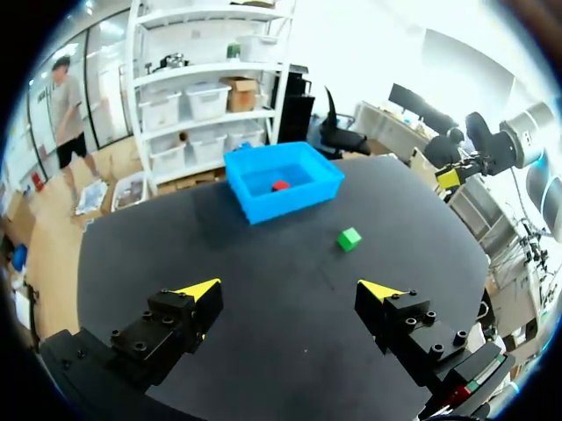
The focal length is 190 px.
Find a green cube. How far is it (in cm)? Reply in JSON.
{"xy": [349, 237], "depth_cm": 33.7}
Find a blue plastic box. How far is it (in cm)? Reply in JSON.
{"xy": [255, 168], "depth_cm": 45.0}
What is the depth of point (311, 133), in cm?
187.4
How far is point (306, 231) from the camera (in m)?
0.366
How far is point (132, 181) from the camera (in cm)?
112.8
